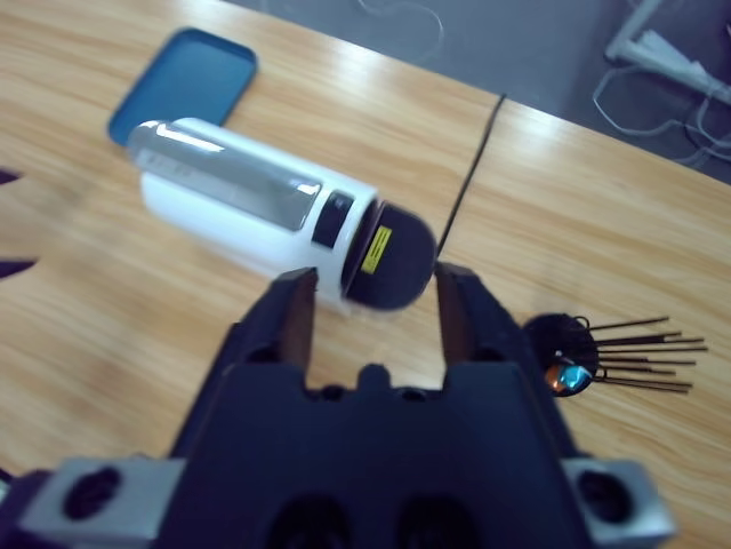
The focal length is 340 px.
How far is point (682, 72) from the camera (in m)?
1.407
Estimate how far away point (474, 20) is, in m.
1.519
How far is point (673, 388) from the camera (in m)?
0.461
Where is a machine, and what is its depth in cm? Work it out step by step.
Pixel: (257, 219)
Edge pixels: (128, 141), (427, 281)
Size in pixels = sqrt((427 - 128)^2 + (281 - 141)^2) = 330 px
True size: about 28.3 cm
Depth = focal length * true size / size in pixels = 340 * 28.3 / 330 = 29.2 cm
